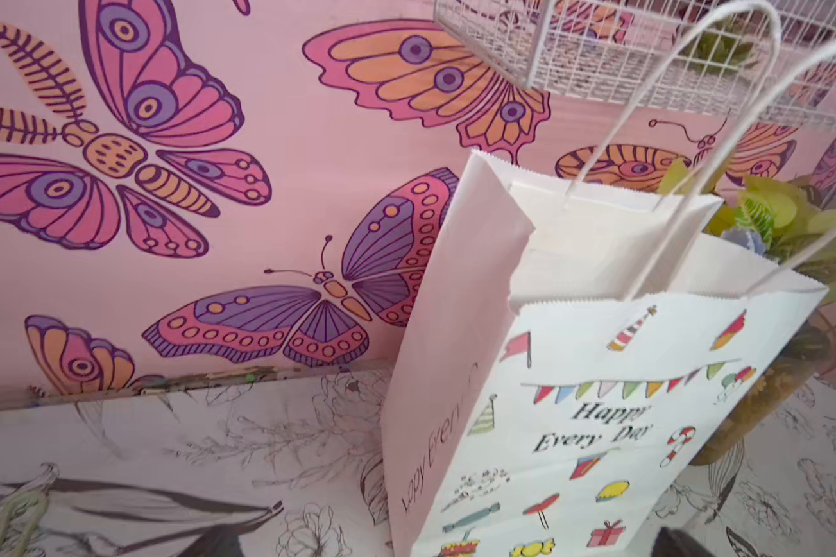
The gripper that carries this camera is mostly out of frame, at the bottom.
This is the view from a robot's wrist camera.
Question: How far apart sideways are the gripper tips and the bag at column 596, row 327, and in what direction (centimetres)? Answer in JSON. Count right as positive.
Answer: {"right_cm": 6.5}

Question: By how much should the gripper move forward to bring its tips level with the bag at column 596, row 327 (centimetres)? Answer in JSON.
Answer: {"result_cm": 10.6}

